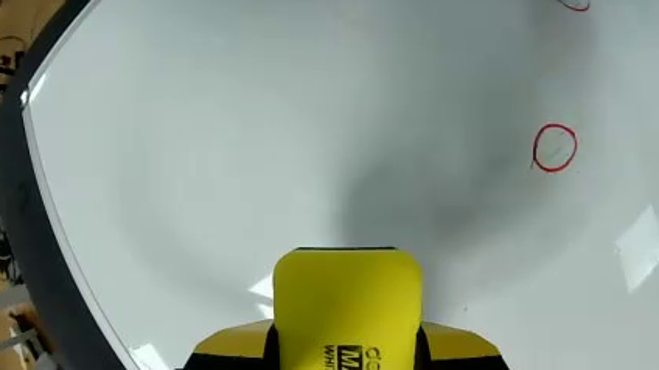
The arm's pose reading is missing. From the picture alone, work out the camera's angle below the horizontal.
81°
